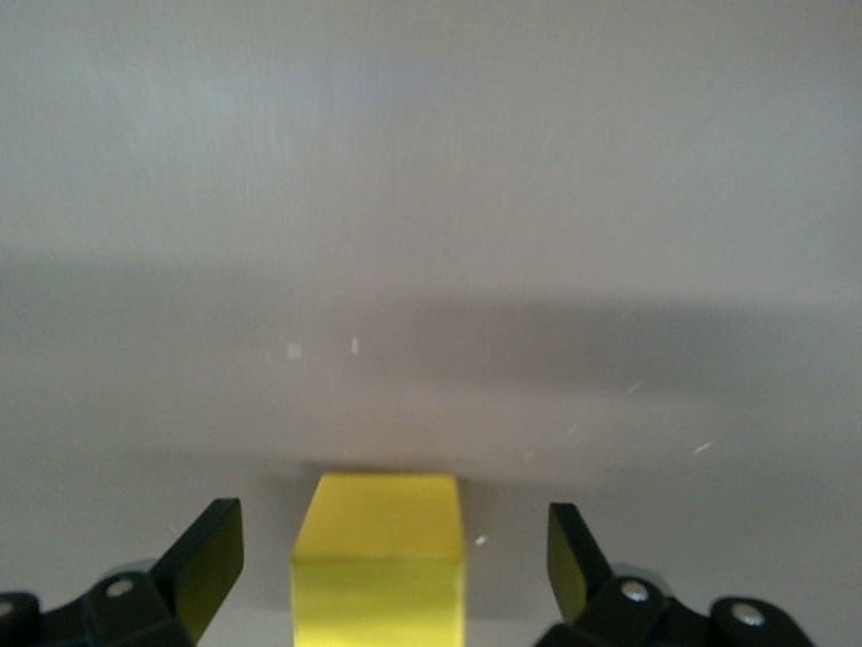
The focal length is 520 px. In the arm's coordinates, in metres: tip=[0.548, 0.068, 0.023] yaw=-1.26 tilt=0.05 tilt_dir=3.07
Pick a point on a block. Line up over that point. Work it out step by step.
Block: at (379, 551)
Going straight down, the gripper lands at: (400, 515)
Gap right in the image ~ -0.005 m
Gap up in the image ~ -0.004 m
Image right, in the arm's axes = (cos(yaw), sin(yaw)) = (cos(-1.26), sin(-1.26)) = (0.306, -0.952)
Image up, in the arm's axes = (-sin(yaw), cos(yaw)) = (0.952, 0.306)
Move = gap right * image right + gap up * image up = -0.005 * (0.306, -0.952) + (-0.004) * (0.952, 0.306) = (-0.005, 0.004) m
Target = tip + move = (0.548, 0.068) + (-0.005, 0.004) = (0.543, 0.072) m
Distance to move = sqrt((-0.005)**2 + 0.004**2) = 0.006 m
Lined up before the move (within 0.02 m)? 0.006 < 0.02, so yes
